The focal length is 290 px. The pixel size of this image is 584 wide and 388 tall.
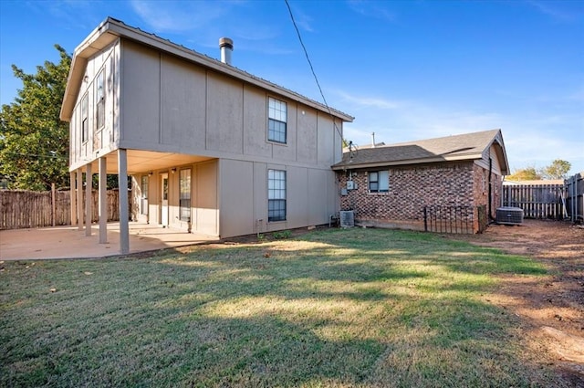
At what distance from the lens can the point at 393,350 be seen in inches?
103

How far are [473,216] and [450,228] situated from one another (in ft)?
2.82

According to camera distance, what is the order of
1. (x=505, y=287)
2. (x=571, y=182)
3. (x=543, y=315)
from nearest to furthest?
(x=543, y=315) → (x=505, y=287) → (x=571, y=182)

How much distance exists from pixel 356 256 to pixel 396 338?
370 cm

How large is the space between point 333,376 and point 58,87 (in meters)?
23.2

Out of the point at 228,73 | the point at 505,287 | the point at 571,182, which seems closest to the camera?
the point at 505,287

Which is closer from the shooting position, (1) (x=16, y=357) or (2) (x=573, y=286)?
(1) (x=16, y=357)

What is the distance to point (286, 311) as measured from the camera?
137 inches

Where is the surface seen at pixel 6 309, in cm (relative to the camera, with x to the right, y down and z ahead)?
(-349, 142, 357)

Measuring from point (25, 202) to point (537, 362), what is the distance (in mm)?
16948

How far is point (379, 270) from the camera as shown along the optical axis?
5305 mm

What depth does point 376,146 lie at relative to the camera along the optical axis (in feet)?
56.4

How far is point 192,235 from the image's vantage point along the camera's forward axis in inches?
395

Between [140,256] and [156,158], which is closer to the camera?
[140,256]

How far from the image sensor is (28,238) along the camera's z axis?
958cm

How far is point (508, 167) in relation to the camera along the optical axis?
17.4 metres

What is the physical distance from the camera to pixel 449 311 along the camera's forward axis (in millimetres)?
3451

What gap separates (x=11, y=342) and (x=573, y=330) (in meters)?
5.62

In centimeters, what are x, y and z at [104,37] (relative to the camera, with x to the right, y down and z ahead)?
(-472, -393, 734)

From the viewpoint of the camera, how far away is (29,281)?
482 cm

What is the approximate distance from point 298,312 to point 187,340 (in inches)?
49.7

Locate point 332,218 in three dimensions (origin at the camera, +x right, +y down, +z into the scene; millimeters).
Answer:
(1910, 1159, 13727)

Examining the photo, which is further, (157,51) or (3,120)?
(3,120)
